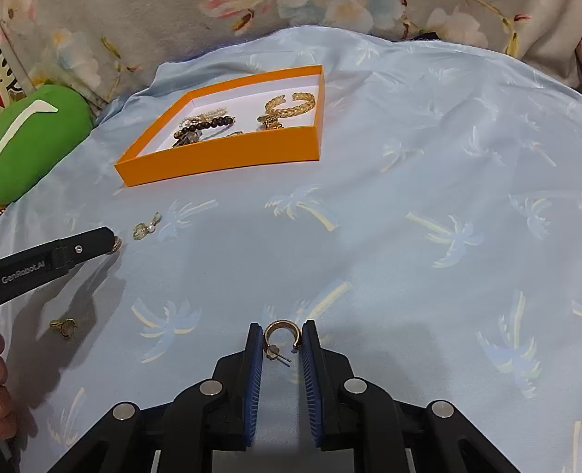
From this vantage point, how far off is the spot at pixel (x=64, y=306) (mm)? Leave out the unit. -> 166
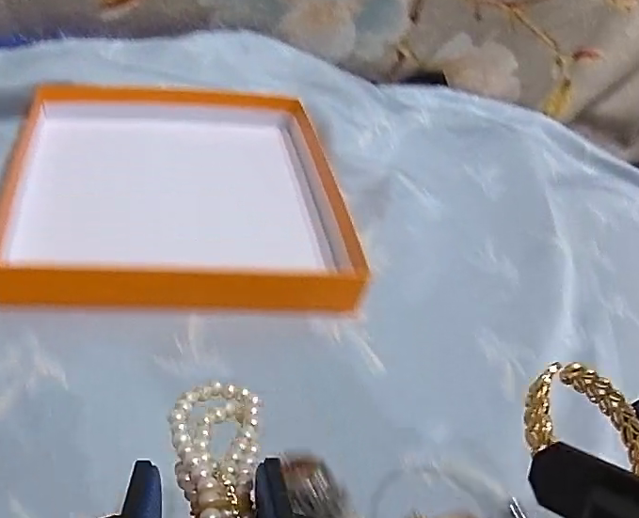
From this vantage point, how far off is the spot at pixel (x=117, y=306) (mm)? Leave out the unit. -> 286
